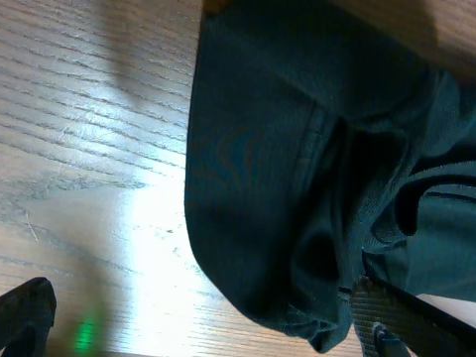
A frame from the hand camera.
Along where the gripper points, the separation between its tips and the black garment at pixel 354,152 is 3 inches.
In the camera picture, the vertical way to aim at the black garment is up.
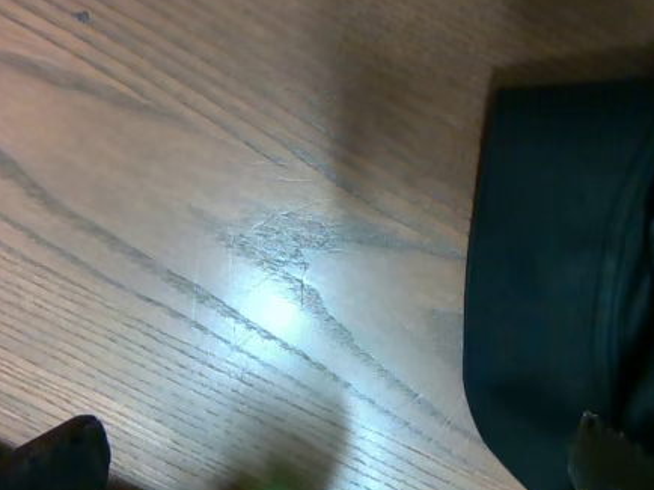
Along where the gripper points, the separation between its tips and the black garment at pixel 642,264 is 5 inches.
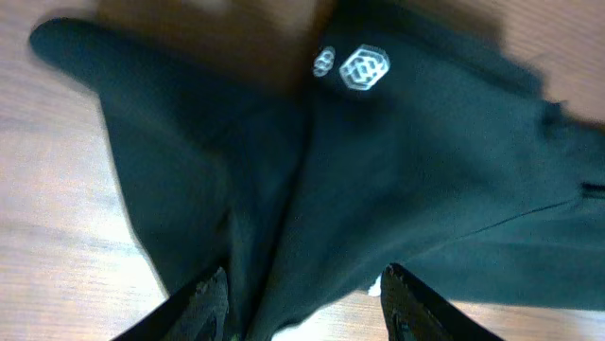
Along where the gripper points, the separation between its tips and the black garment at pixel 431,173 is 4 inches.
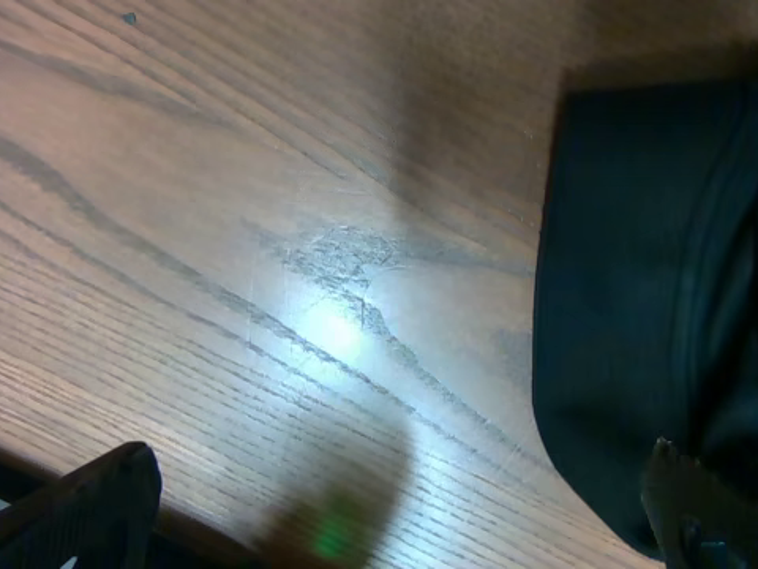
Along where the gripper points, the separation between its tips and the black garment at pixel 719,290 is 5 inches.
